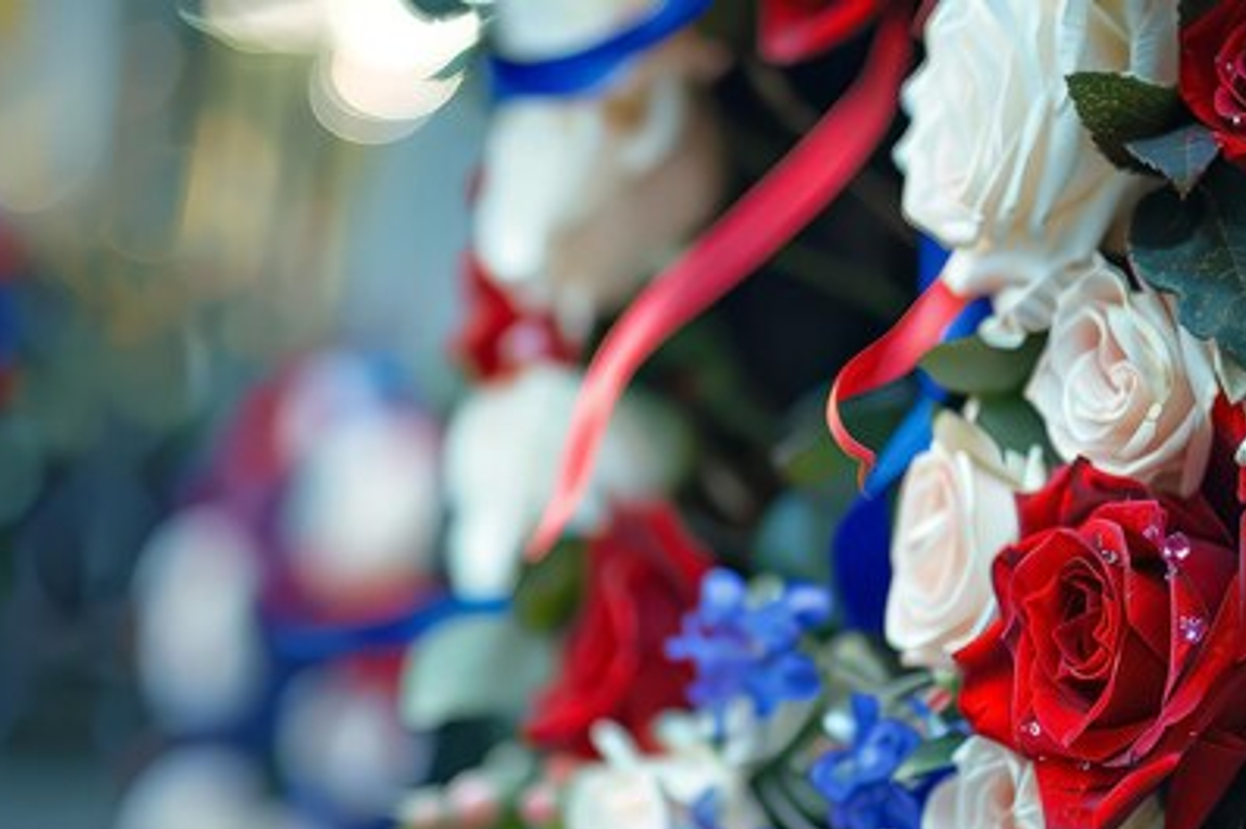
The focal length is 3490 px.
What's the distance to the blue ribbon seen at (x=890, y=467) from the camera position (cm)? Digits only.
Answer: 71.6
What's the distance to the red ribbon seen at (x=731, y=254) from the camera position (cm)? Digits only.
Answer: 79.2
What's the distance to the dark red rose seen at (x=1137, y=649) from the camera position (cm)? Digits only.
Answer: 62.4
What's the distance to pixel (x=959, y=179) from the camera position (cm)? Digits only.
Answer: 67.7
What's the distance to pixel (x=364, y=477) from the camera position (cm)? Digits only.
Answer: 109.0
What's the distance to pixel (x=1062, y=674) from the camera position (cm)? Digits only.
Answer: 63.3
